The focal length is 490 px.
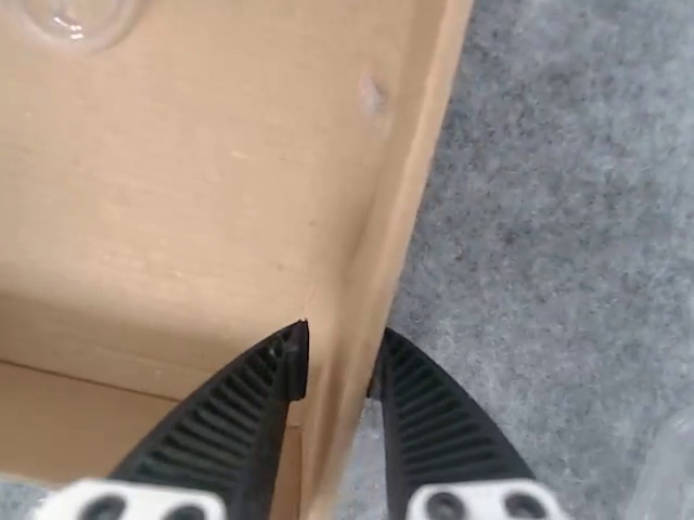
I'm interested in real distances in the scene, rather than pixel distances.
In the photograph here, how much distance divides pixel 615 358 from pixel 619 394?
0.48 inches

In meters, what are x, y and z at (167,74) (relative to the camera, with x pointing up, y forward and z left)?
(0.055, 0.145, 0.056)

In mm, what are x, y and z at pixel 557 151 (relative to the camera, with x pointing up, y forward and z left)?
(34, 152, -62)

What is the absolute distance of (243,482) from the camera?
0.08 metres

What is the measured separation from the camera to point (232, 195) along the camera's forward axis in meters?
0.15

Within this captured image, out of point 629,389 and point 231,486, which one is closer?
point 231,486

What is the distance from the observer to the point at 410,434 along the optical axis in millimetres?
94

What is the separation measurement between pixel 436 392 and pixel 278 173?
0.274ft

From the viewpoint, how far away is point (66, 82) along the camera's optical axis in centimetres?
14.6

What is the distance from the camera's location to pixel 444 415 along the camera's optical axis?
9.8 centimetres

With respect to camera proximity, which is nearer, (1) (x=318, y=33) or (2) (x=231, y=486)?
(2) (x=231, y=486)

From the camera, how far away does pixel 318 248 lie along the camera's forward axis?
0.16 m

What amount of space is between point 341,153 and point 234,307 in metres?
0.06

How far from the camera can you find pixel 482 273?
153 millimetres

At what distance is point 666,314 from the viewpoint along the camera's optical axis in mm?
156

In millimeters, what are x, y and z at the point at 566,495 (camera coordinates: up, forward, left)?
(-77, 161, -69)

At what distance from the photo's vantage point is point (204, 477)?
0.271 ft

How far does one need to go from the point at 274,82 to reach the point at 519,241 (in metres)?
0.09

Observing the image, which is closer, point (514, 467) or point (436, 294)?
point (514, 467)

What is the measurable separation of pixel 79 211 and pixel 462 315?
126 mm

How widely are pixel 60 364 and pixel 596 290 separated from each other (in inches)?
7.01
